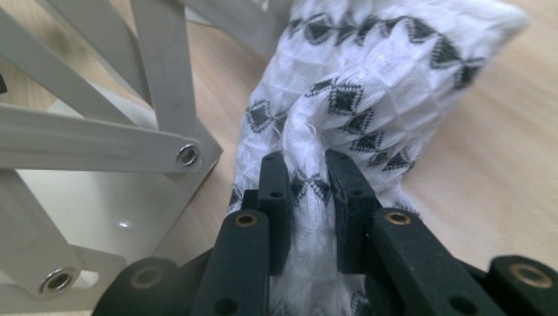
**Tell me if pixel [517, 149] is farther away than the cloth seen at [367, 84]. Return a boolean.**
True

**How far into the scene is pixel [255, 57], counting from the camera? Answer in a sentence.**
It's roughly 0.171 m from the lens.

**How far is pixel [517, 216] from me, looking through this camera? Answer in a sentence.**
The depth is 0.106 m.

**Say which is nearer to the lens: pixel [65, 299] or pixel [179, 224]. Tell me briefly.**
Pixel [65, 299], by the look of it.

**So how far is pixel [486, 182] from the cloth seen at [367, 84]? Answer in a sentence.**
That's roughly 0.071 m.

